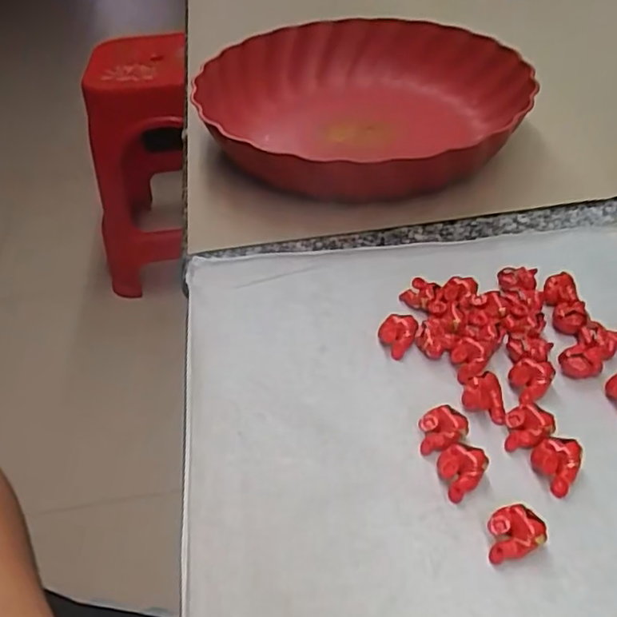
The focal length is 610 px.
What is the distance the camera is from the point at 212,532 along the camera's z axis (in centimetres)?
24.5

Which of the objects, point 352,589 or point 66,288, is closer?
point 352,589

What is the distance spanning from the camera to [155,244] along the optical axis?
1446mm

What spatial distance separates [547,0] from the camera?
0.799 meters

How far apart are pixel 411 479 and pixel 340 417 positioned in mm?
45

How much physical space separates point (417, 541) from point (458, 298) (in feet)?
0.460

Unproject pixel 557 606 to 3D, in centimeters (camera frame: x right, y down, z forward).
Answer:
(9.0, 10.7, 22.0)

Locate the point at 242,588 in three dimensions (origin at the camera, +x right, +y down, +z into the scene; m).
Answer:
(-0.025, 0.106, 0.230)

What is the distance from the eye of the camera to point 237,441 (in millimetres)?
277

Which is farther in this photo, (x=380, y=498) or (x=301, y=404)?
(x=301, y=404)

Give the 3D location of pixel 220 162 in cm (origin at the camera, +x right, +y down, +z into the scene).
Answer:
(-6.8, -11.4, 47.6)

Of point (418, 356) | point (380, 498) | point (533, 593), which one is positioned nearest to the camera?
point (533, 593)

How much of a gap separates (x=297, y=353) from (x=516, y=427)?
113 millimetres

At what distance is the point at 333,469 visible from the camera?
0.869 ft

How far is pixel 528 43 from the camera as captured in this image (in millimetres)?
895

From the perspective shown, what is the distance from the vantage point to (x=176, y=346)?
161.6 centimetres

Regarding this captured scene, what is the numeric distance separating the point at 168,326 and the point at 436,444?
1.384 metres

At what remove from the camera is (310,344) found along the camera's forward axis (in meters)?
0.323

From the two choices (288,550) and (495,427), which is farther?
(495,427)

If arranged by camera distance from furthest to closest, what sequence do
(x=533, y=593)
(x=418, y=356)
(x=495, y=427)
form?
(x=418, y=356) → (x=495, y=427) → (x=533, y=593)

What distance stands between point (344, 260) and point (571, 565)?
0.201 metres

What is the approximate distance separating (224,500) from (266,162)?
21.8 centimetres

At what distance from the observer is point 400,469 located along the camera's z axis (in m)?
0.266
